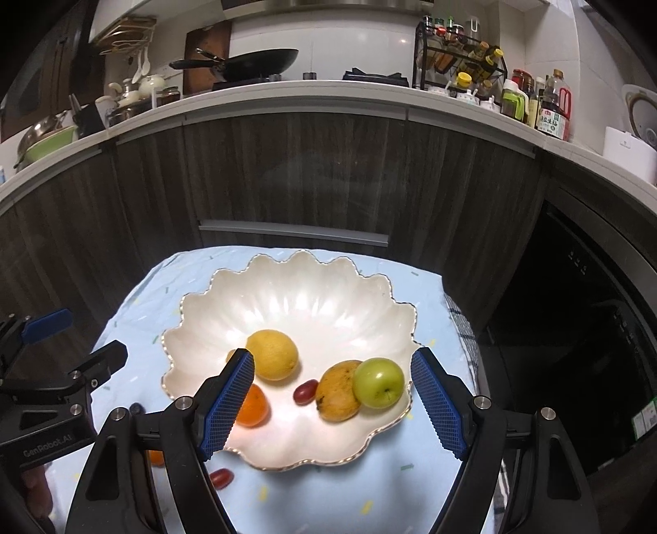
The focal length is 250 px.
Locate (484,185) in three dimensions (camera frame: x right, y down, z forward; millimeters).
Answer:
(378, -242, 514)

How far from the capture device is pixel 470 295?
0.731 m

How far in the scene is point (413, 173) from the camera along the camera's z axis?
0.536 m

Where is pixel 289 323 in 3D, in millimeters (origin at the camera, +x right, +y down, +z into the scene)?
(-58, 55, 339)

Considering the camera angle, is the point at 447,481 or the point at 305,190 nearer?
the point at 447,481

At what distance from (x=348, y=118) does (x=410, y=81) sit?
0.631 m

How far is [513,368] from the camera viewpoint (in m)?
0.548

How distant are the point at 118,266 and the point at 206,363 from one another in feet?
2.733

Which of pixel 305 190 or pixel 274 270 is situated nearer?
pixel 274 270

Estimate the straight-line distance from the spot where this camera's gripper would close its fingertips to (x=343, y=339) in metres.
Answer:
0.193

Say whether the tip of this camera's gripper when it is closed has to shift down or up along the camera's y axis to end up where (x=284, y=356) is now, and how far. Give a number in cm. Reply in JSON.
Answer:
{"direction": "down", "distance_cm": 3.7}

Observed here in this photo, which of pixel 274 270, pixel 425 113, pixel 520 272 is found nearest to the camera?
pixel 274 270

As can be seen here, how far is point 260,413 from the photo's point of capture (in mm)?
209

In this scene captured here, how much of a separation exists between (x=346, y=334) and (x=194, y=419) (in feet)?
0.878

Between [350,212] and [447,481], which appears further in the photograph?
[350,212]

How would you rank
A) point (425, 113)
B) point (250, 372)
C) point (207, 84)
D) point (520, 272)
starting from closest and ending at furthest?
point (250, 372)
point (425, 113)
point (520, 272)
point (207, 84)

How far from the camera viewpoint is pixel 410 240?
0.650 m

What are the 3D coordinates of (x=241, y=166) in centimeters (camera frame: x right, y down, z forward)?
(-23.6, -30.3, 57.8)

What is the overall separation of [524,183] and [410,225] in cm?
34.6

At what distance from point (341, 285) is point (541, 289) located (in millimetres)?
519

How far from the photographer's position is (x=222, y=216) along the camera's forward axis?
0.682 meters

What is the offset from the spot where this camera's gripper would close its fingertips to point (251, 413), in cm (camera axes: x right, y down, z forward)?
(-7.5, 8.4, 7.5)

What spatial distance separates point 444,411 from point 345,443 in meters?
0.155

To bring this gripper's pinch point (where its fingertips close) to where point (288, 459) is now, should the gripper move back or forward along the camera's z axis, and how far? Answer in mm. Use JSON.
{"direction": "forward", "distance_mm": 38}

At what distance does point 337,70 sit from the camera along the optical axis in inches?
30.87

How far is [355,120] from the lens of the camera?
0.479 meters

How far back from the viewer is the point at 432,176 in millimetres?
531
